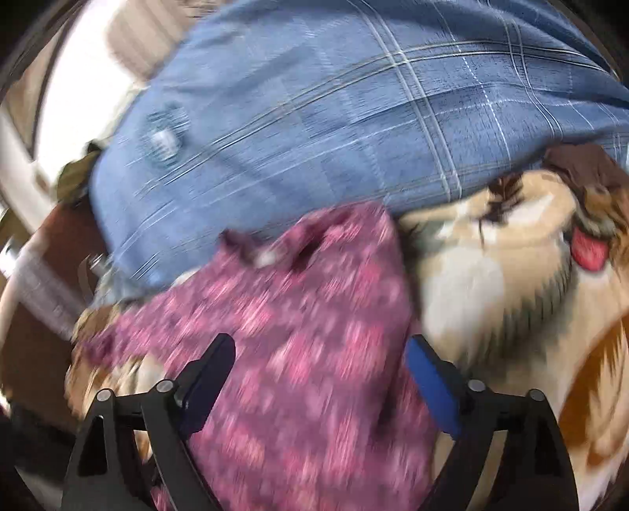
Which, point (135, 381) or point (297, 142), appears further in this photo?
point (135, 381)

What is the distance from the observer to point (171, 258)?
1.290ft

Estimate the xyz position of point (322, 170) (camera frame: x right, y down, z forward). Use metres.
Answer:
(0.005, -0.103, 0.238)

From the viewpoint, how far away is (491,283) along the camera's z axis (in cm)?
17.1

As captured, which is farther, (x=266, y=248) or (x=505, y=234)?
(x=266, y=248)

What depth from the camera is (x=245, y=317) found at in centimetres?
28.4

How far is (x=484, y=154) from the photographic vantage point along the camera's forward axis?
0.17m

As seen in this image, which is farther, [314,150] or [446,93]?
[314,150]

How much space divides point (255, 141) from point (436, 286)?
0.24 meters

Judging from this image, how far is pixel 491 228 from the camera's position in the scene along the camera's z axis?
0.18 m

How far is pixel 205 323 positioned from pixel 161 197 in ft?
0.71

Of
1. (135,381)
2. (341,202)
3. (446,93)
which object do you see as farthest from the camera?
(135,381)

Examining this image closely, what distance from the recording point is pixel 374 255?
222 millimetres

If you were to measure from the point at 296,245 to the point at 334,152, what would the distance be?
0.10 metres

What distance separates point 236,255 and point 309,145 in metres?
0.16

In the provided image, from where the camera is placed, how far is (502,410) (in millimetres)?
52

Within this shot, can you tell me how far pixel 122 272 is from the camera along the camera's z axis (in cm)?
47.7

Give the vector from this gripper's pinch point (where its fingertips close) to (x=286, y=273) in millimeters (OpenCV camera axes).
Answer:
(-36, -31, 142)

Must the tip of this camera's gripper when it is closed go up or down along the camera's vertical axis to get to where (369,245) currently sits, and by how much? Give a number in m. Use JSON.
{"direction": "up", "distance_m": 0.059}

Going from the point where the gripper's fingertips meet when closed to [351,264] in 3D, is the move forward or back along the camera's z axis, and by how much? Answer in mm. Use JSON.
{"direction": "forward", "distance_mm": 105}

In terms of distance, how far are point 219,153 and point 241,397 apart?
278mm

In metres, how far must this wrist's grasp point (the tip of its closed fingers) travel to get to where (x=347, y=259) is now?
0.12

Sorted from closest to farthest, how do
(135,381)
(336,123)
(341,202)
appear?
1. (336,123)
2. (341,202)
3. (135,381)

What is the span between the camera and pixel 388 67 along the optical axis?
0.16 metres

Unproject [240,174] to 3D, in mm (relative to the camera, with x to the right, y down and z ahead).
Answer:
(-94, -115, 269)

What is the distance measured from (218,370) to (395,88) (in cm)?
25.3

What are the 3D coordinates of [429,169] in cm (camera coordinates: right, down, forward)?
(10.6, -9.5, 19.9)
